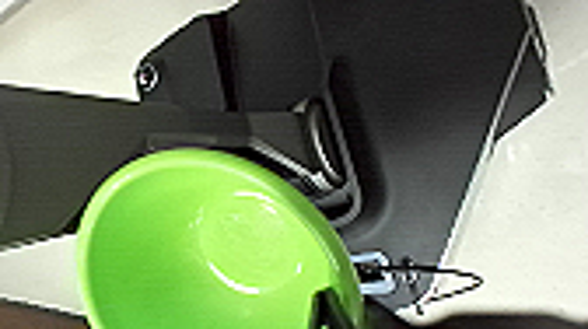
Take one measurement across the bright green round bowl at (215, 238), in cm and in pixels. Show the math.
True size ~ 12.2 cm
Endpoints: (78, 238), (341, 238)
Apparent size = 341 - 78 = 263 px
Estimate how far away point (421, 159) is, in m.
0.38
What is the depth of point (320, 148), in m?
0.36
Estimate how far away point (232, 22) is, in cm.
59.3
